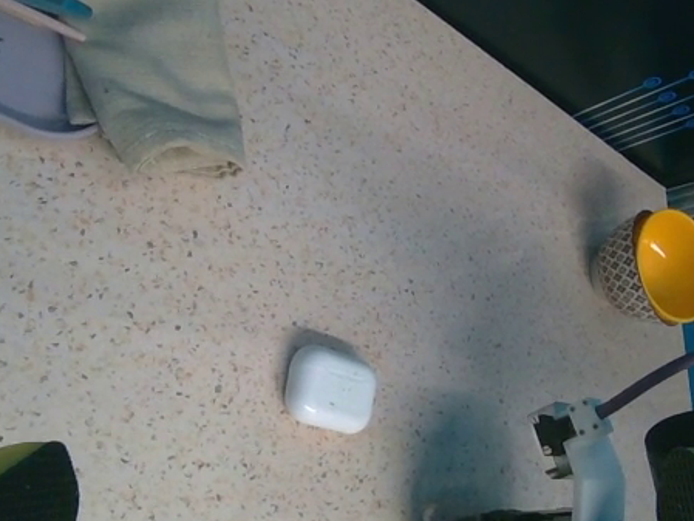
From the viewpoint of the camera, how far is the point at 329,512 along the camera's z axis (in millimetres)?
349

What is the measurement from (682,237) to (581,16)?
0.245 meters

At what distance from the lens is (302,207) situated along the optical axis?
1.260ft

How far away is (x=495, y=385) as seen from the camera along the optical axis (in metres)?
0.477

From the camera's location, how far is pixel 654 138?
2.363ft

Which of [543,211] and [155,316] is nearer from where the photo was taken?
[155,316]

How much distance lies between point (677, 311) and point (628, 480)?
173 millimetres

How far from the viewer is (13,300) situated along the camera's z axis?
265mm

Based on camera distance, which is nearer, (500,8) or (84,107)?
(84,107)

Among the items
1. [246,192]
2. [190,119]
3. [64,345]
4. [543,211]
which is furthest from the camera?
[543,211]

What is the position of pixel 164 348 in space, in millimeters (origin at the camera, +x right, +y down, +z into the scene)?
(-92, 44, 306)

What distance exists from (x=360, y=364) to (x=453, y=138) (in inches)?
9.33

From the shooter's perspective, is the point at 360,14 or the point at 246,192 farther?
the point at 360,14

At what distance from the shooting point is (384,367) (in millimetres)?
402

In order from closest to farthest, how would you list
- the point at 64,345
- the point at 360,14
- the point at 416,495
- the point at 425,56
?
the point at 64,345, the point at 416,495, the point at 360,14, the point at 425,56

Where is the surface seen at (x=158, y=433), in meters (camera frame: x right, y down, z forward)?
(-0.092, 0.084, 0.294)

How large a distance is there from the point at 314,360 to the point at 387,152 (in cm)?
18.1

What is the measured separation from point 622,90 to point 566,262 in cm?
20.3

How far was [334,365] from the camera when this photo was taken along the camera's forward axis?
34.7 centimetres

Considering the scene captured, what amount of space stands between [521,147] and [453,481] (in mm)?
324

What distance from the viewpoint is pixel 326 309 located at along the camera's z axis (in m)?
0.380

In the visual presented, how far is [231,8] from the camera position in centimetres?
38.0

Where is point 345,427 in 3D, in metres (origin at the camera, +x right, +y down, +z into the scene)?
(-0.001, 0.097, 0.351)
